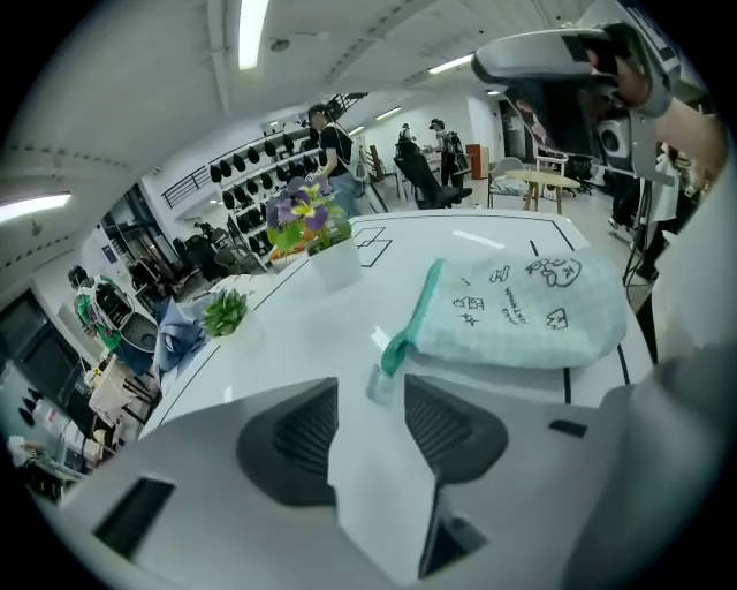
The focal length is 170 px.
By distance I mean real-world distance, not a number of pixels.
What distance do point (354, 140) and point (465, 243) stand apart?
1570 millimetres

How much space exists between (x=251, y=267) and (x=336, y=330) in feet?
10.934

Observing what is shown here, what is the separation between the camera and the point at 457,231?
12.11 inches

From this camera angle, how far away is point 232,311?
18.3 centimetres

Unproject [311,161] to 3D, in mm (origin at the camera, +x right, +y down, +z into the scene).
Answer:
(-893, -2057, 2235)

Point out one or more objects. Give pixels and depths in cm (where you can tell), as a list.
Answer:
- pouch (519, 311)
- small green succulent (223, 309): 17.8 cm

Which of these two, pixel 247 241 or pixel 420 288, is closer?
pixel 420 288

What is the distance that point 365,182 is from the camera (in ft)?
4.655

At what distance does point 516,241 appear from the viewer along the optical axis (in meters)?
0.234

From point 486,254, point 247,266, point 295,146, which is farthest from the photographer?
point 247,266

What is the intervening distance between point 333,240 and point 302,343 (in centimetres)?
14.1

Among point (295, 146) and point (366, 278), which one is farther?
point (295, 146)

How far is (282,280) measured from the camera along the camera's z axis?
348mm

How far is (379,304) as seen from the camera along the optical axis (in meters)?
0.221

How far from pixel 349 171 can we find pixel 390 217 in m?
1.249

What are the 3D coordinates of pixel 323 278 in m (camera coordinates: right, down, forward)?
(-0.068, -0.024, 0.251)

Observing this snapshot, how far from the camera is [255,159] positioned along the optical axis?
179.6cm

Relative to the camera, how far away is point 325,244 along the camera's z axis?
0.226 metres
